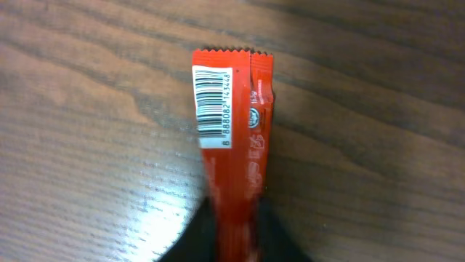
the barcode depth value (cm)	9.6
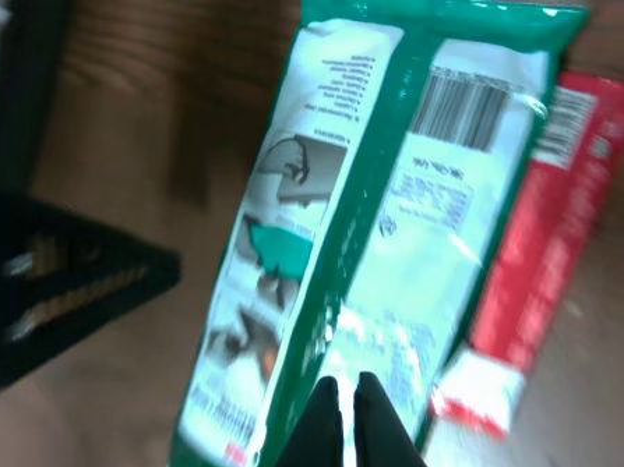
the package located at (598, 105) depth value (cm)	18.2
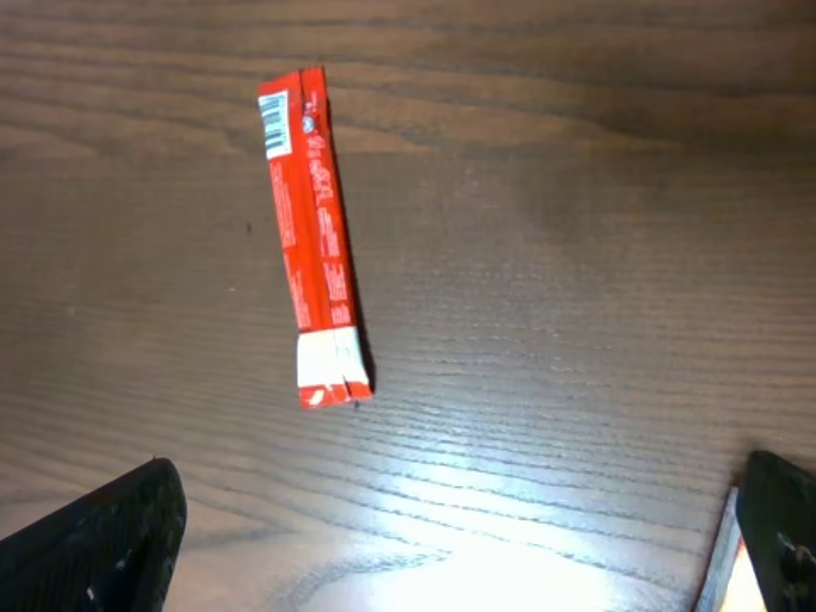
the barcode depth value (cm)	26.0
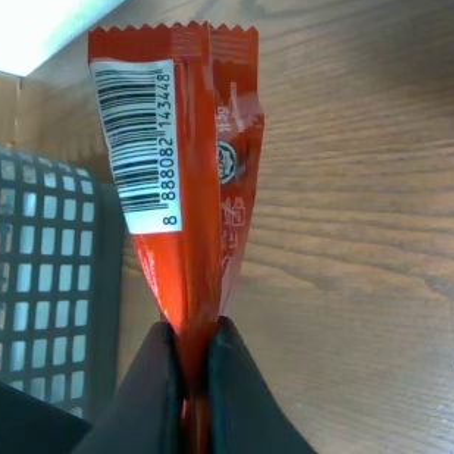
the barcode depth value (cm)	9.0
